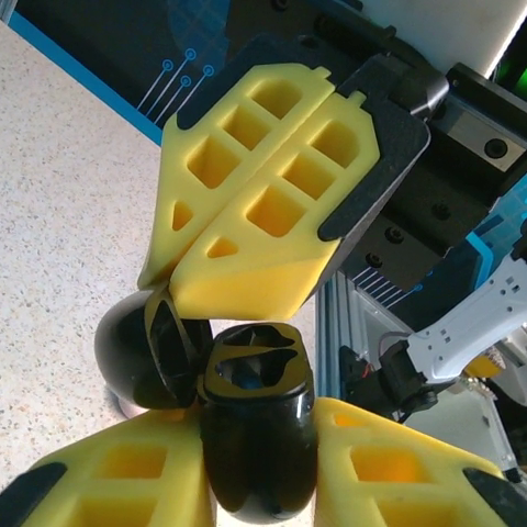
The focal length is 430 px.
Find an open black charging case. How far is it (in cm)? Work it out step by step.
Pixel: (259, 445)
Edge pixels: (199, 426), (313, 419)
Span in pixels = sqrt((313 - 199)^2 + (426 - 419)^2) = 114 px
Physical span: about 1.8 cm
Depth = focal length * physical span / span in pixels = 430 * 1.8 / 114 = 6.8 cm
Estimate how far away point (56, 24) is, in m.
0.675
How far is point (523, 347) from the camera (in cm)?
135.5
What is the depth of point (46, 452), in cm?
33.0
